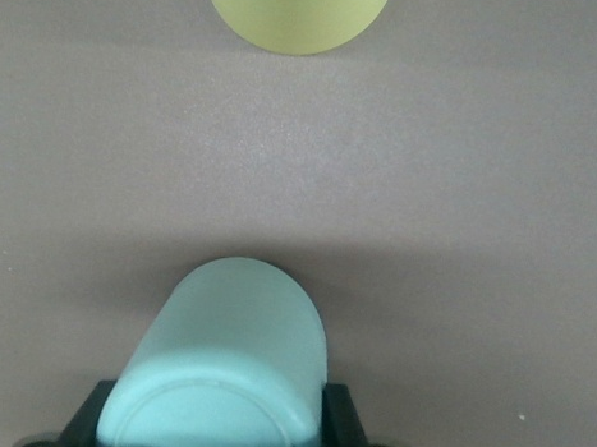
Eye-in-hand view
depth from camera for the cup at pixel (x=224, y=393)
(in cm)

11.8 cm from the camera.

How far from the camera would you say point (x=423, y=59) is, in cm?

It's 19.7 cm away.

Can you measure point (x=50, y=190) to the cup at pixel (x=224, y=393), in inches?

Estimated: 5.0 in.

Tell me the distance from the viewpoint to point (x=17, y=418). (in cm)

Approximately 20.1 cm.

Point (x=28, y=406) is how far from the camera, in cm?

About 20.1 cm from the camera.

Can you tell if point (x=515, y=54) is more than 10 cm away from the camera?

yes

